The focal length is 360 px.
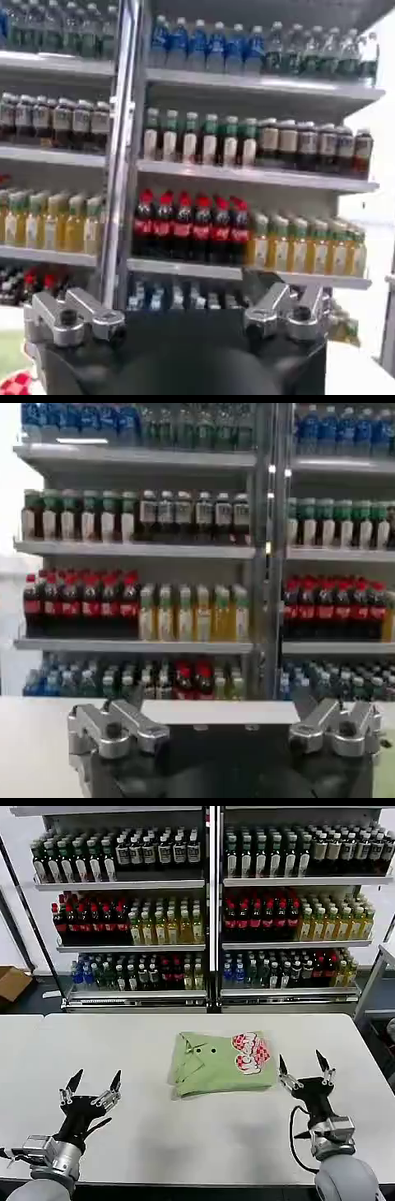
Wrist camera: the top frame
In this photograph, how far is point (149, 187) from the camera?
1.538 m

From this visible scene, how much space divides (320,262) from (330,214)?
423 millimetres

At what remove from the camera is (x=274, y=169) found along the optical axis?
4.528ft

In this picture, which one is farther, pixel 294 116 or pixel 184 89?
pixel 294 116

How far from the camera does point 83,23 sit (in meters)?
1.321

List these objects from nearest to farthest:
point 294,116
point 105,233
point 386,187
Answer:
point 105,233, point 294,116, point 386,187

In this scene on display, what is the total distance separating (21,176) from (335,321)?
140.5cm

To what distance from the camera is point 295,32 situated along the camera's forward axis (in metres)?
1.395

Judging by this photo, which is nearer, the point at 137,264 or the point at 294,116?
the point at 137,264

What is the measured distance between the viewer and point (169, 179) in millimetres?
1555

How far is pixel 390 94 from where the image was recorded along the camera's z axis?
1880 mm

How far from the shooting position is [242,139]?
1.356 meters

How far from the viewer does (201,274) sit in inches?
50.32

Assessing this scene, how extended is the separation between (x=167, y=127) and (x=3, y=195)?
0.663 m

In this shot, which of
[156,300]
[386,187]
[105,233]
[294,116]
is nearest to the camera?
[105,233]

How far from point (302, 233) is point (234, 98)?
0.618m

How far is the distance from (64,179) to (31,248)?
394 mm

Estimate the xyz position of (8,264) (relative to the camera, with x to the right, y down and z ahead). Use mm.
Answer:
(-813, 289, 1456)

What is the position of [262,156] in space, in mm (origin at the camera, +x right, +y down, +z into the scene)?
(240, -155, 1367)

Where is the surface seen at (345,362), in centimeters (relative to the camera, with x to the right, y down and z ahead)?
(21.0, 23.6, 52.2)

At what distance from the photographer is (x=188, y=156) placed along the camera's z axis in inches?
52.37

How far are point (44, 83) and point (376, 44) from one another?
1.325m

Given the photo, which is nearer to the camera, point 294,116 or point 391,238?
point 294,116
